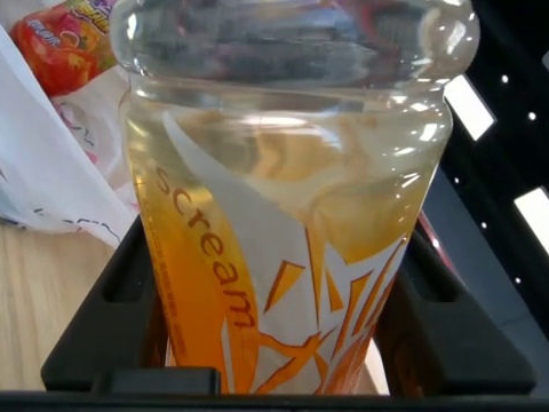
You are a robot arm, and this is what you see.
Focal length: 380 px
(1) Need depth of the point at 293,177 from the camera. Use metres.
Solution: 0.065 metres
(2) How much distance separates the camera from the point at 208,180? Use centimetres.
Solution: 6.3 centimetres
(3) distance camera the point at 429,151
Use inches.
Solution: 2.9 inches
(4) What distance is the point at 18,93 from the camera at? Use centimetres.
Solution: 18.3 centimetres
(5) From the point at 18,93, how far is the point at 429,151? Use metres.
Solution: 0.202 metres
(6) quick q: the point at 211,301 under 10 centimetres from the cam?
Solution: Yes
